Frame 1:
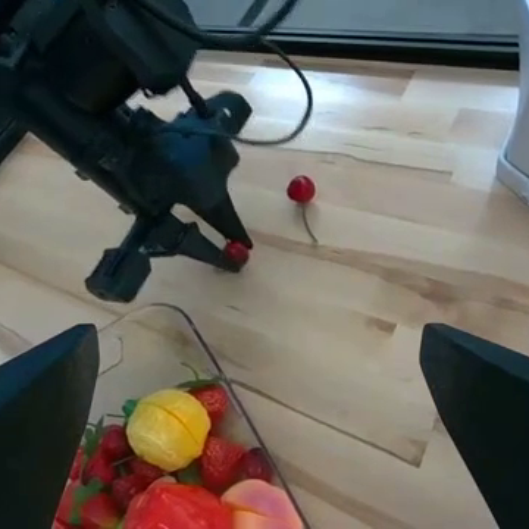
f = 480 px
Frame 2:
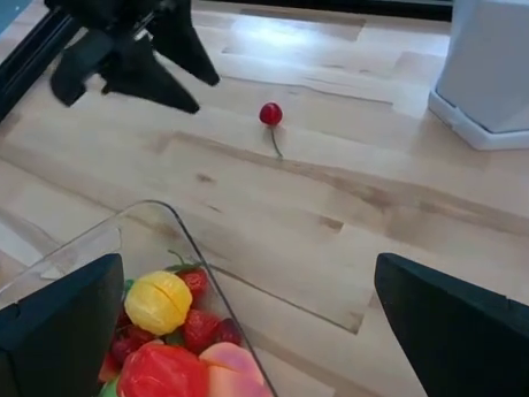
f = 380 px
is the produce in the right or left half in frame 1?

left

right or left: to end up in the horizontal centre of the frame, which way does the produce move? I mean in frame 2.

right

